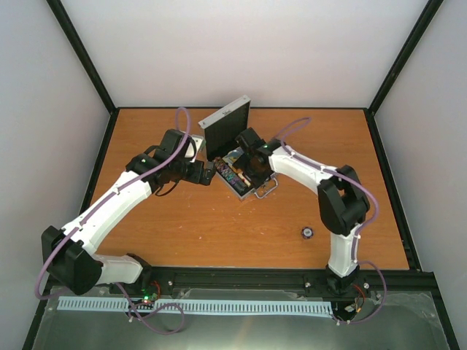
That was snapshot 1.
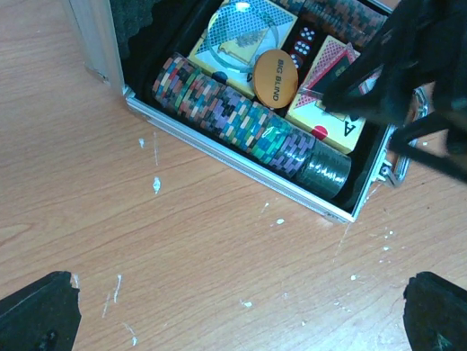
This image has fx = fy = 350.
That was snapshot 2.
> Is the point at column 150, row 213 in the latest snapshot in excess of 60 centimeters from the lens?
No.
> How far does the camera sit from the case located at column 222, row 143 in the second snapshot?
Seen from the camera, the case located at column 222, row 143 in the second snapshot lies at a depth of 28.7 centimeters.
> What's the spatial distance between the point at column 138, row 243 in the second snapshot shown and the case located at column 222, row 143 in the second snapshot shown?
The distance from the point at column 138, row 243 in the second snapshot shown to the case located at column 222, row 143 in the second snapshot shown is 10.5 centimeters.
